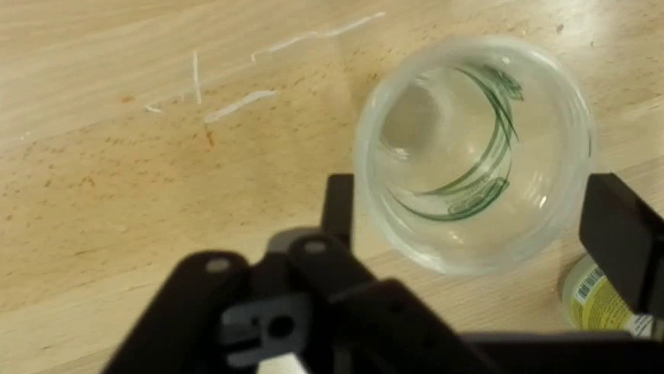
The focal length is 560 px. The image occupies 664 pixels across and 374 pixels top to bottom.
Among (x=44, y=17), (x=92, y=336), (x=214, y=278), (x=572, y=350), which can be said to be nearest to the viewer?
(x=572, y=350)

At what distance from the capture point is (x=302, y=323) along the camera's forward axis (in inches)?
4.64

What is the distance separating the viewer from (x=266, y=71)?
31.4cm

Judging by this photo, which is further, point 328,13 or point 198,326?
point 328,13

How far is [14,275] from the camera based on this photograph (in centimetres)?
32.8

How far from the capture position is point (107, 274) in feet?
1.095

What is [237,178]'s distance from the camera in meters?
0.329

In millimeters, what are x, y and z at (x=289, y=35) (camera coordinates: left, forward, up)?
(23, 310, 83)

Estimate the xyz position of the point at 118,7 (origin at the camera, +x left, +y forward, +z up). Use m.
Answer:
(0.108, 0.297, 0.092)

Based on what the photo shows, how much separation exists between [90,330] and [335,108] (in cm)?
19.4

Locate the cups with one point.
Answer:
[478, 153]

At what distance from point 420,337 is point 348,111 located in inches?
9.86

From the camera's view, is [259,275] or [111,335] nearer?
[259,275]

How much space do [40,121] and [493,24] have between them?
0.836 feet

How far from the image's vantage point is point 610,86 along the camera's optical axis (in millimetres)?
343

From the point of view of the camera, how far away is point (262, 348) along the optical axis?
0.117 metres

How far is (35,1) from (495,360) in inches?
11.59

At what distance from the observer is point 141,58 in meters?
0.305
